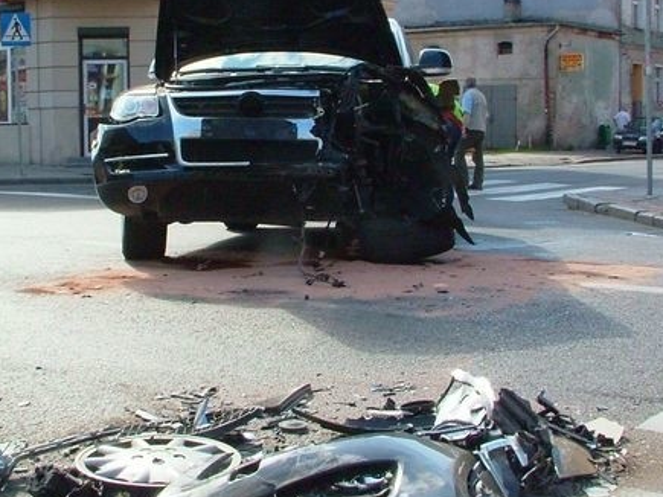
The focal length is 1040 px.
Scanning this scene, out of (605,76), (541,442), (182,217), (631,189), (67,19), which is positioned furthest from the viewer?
(605,76)

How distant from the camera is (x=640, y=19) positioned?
4649 cm

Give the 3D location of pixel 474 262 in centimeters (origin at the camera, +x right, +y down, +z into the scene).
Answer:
(115, 11, 847)

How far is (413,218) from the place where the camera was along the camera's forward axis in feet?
27.0

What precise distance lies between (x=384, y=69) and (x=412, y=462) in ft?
15.6

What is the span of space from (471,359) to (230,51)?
199 inches

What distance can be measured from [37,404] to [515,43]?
3612 cm

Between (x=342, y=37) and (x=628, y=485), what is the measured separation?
643 cm

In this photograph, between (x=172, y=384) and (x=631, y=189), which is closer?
(x=172, y=384)

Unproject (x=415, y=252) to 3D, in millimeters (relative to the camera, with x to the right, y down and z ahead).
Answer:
(664, 29, 8324)

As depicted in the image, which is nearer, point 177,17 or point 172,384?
point 172,384

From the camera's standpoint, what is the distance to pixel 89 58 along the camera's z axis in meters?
23.5

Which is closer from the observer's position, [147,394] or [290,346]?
[147,394]

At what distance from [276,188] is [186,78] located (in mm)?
1318

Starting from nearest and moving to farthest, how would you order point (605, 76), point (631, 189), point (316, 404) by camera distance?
point (316, 404) < point (631, 189) < point (605, 76)

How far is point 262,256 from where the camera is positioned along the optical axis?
884 centimetres

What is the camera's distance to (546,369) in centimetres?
513

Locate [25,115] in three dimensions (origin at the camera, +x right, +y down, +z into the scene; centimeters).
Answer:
(-718, -312, 2419)

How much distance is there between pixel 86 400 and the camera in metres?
4.62

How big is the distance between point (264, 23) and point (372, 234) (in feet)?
8.64

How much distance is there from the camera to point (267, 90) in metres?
7.35

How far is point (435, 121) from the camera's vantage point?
8.23 meters

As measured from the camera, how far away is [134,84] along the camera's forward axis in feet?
76.5
